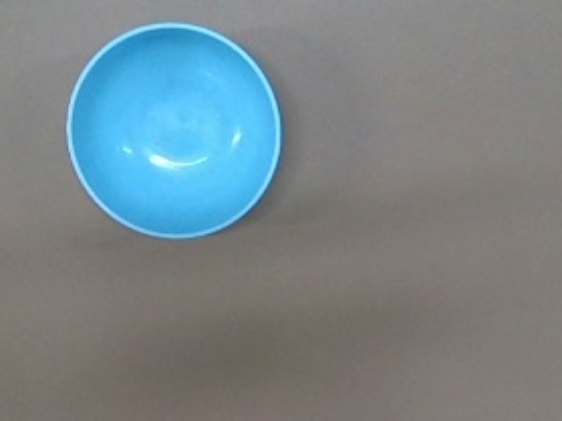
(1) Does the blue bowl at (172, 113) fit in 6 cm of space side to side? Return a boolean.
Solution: False
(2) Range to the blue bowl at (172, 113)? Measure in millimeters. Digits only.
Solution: 522
